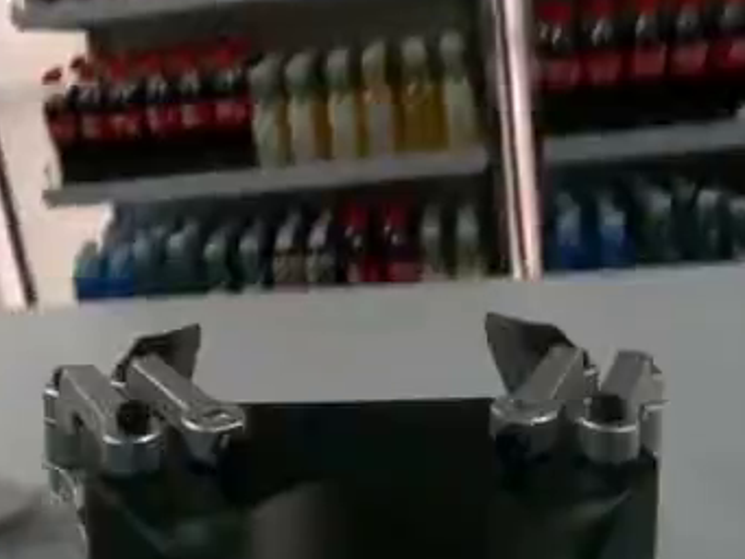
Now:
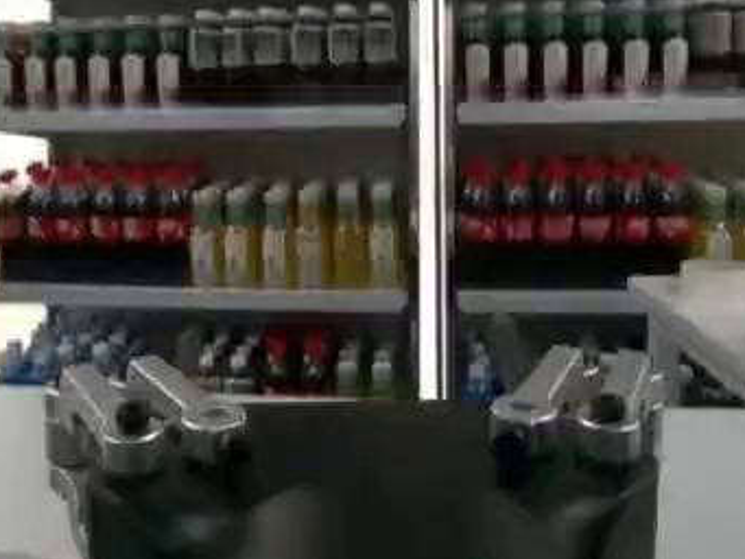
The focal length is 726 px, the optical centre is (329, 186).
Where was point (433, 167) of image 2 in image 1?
[508, 10]
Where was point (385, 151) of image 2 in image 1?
out of view
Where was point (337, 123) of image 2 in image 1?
out of view
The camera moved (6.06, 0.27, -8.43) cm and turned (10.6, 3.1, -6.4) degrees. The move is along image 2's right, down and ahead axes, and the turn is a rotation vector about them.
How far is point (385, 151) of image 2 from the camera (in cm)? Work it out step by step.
Same point in image 1: out of view, so can't triangulate
Depth by eye ≈ 172.8 cm
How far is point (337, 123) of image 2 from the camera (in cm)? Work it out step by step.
Same point in image 1: out of view, so can't triangulate
Depth by eye ≈ 143.7 cm
